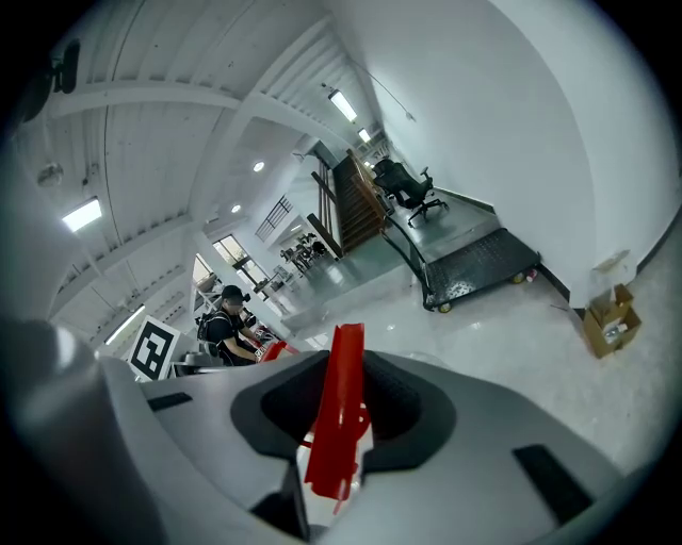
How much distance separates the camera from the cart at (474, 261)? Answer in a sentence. From the lens, the cart at (474, 261) is about 1.14 m away.
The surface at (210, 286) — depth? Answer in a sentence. Measured from the camera, the surface at (210, 286) is 2.48 m away.
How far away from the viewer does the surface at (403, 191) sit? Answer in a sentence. The range from the camera to the surface at (403, 191) is 2.05 m.
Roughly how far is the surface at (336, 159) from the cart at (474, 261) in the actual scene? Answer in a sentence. Between the surface at (336, 159) and the cart at (474, 261), the distance is 7.23 m.
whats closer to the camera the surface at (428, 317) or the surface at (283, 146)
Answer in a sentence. Comparing how far the surface at (428, 317) and the surface at (283, 146) are from the camera, the nearer is the surface at (428, 317).
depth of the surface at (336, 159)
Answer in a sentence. From the lens, the surface at (336, 159) is about 6.21 m away.
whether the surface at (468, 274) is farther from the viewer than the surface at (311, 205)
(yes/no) No
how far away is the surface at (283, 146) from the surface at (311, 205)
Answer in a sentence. Going straight from the surface at (311, 205) to the surface at (283, 146) covers 4.57 m.
